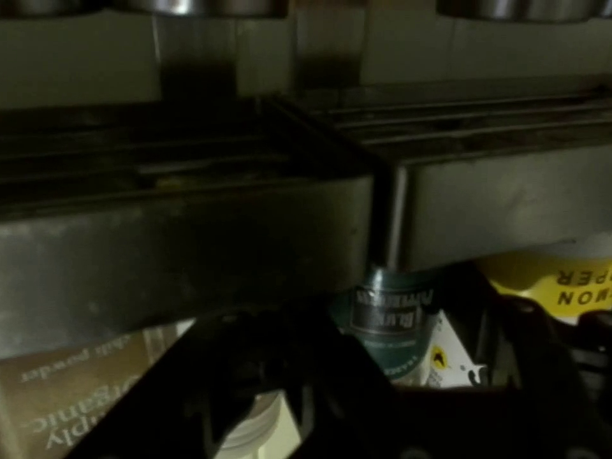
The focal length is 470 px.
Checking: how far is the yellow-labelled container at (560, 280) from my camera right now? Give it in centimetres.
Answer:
Estimated at 15.2 centimetres.
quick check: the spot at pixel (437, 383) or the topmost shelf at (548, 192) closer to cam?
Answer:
The topmost shelf at (548, 192) is in front.
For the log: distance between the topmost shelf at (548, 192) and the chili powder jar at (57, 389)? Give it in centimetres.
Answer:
~12.5 centimetres
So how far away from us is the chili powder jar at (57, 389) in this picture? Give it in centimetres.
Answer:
About 11.2 centimetres.
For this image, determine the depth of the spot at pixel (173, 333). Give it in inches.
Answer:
Close to 5.3 inches.
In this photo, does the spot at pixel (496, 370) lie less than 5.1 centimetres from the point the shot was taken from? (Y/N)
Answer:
N
